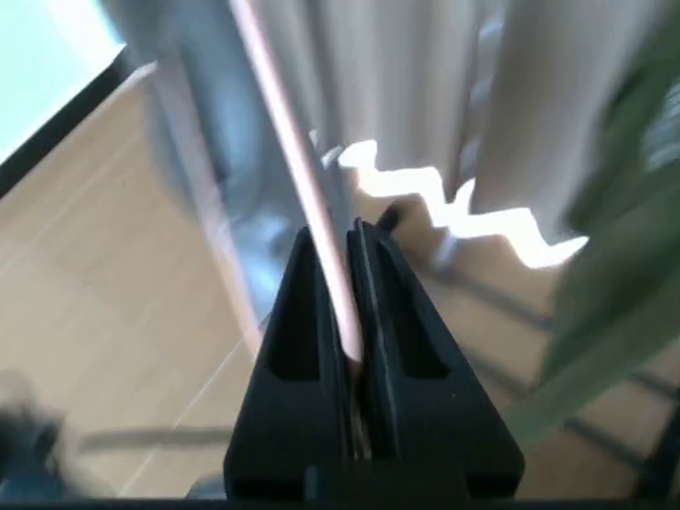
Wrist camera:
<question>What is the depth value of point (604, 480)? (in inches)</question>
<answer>35.3 in.</answer>
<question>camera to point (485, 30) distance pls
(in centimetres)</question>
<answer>73.3 cm.</answer>
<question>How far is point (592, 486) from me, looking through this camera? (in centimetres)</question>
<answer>89.1 cm.</answer>
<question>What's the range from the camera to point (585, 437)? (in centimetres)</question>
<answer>93.3 cm.</answer>
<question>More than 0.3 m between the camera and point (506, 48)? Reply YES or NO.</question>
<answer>YES.</answer>
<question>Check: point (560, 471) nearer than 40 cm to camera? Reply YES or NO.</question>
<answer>NO.</answer>
